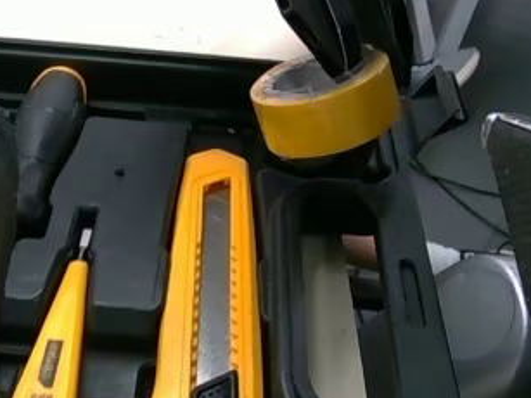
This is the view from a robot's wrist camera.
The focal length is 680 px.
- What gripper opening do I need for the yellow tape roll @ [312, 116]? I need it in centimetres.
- It's about 4.8 centimetres across.
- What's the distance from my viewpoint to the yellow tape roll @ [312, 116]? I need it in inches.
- The depth is 8.9 inches.
